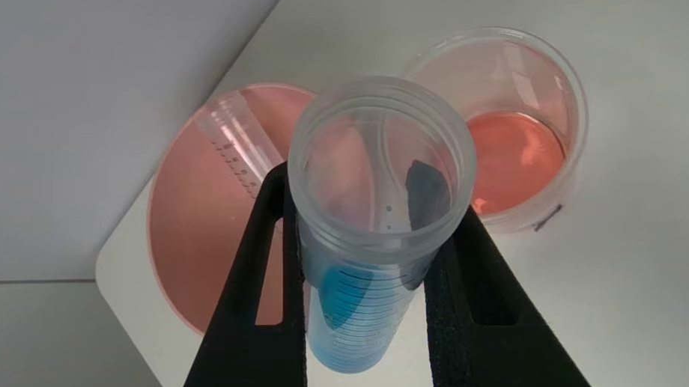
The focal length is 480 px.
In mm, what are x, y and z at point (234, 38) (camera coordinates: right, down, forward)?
(-85, -119, 365)

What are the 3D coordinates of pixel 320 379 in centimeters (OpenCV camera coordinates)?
(-1.6, 12.7, 32.8)

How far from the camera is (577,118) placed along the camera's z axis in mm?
186

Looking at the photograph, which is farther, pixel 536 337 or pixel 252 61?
pixel 252 61

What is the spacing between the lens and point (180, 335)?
0.374 metres

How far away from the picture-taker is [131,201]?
1.311 feet

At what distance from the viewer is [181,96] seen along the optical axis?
364 millimetres

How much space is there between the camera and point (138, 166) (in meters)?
0.379

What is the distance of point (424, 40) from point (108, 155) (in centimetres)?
24.1

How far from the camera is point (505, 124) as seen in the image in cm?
29.5

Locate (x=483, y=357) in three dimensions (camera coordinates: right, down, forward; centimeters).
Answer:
(2.1, 2.4, 7.3)

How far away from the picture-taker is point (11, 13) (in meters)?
0.239

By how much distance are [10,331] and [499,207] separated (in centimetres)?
40.1

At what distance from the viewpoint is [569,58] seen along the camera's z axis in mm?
295

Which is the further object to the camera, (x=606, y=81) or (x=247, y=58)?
(x=247, y=58)

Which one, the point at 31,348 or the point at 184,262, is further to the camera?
the point at 31,348

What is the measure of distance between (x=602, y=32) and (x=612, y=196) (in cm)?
9.7

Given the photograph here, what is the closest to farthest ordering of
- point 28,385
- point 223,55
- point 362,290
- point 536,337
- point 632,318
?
1. point 536,337
2. point 362,290
3. point 632,318
4. point 223,55
5. point 28,385

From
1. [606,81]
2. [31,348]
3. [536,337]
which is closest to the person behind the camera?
[536,337]

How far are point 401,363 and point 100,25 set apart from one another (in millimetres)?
277

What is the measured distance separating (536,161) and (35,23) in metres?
0.291

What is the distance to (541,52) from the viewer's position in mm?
193

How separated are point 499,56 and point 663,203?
12.6 cm
